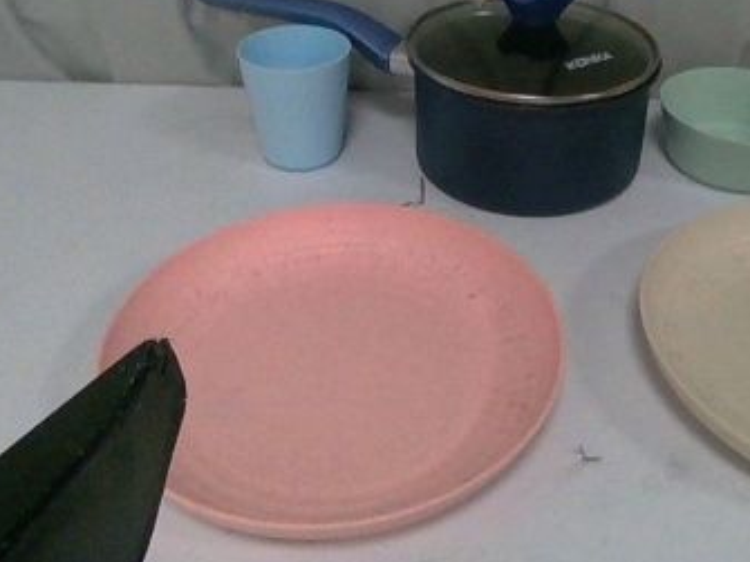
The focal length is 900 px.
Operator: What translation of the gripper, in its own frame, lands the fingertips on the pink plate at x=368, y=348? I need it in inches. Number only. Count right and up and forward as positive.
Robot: (-1.9, -9.8, 11.0)
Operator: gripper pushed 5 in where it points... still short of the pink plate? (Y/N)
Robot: Y
